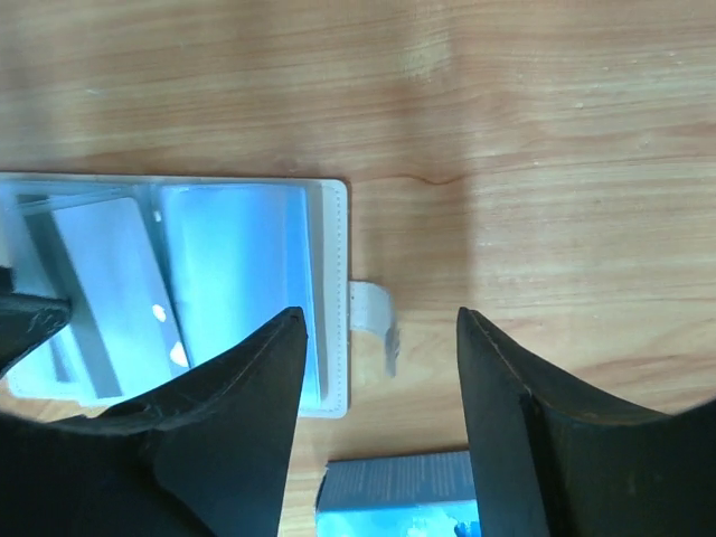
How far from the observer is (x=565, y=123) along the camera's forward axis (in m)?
0.175

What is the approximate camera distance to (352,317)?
0.670ft

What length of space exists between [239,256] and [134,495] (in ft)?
0.480

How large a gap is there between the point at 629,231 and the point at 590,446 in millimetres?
157

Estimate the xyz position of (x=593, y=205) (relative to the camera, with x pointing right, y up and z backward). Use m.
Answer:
(0.092, 0.025, -0.181)

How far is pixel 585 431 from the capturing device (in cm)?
5.4

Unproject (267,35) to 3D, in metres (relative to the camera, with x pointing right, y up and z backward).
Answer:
(-0.033, 0.087, -0.180)

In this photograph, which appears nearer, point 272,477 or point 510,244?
point 272,477

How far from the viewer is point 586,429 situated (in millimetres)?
54

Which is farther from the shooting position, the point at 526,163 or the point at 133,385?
the point at 133,385

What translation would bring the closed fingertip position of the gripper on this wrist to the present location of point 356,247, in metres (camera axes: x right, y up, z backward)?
(-0.002, 0.026, -0.047)

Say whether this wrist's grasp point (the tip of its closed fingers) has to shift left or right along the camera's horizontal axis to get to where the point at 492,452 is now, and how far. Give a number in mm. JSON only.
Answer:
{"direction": "right", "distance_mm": 27}

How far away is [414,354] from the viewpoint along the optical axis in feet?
0.674

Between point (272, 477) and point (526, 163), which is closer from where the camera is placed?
point (272, 477)

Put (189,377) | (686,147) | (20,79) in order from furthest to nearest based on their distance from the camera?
1. (20,79)
2. (686,147)
3. (189,377)

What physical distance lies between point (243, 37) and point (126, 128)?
6.0cm

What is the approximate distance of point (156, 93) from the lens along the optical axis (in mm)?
190

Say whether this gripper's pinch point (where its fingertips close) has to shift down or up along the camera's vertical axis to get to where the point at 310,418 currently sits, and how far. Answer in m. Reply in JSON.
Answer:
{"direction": "down", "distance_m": 0.051}

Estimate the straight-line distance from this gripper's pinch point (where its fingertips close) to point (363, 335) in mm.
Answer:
58

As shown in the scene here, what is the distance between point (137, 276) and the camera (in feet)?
0.664

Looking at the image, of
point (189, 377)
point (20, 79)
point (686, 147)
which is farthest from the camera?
point (20, 79)

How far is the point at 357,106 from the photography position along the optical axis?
183 millimetres

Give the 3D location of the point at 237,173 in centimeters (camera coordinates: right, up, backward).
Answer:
(-4.8, 3.8, -19.5)

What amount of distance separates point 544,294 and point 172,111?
0.166m

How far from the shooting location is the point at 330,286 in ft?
0.659

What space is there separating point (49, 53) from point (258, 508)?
0.191 meters
